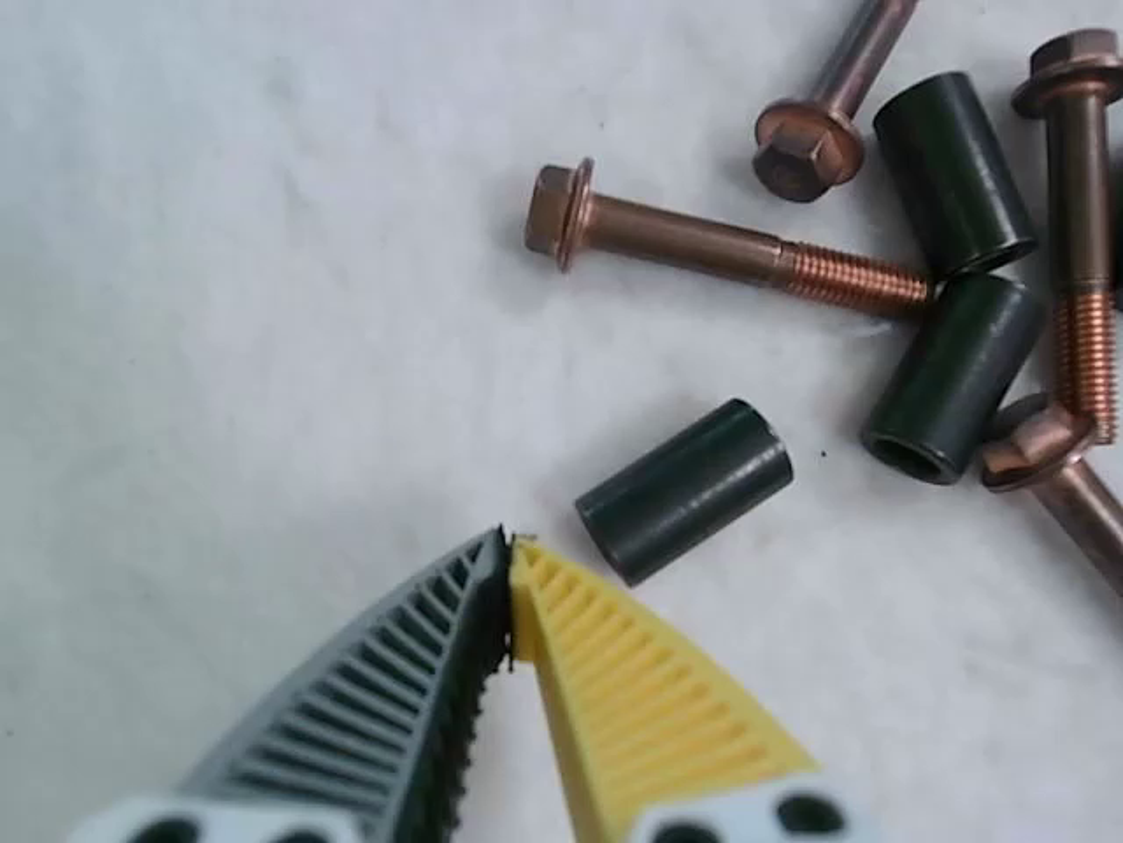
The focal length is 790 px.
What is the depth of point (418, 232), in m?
0.16
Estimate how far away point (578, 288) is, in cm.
15.6
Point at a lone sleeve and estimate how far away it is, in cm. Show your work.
Position in the image: (683, 489)
Edges: (599, 547), (773, 432)
Apparent size = sqrt((773 - 599)**2 + (547 - 432)**2) = 209 px
Real size ~ 3.8 cm
Depth = focal length * real size / apparent size = 790 * 3.8 / 209 = 14.4 cm
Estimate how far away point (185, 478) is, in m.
0.16
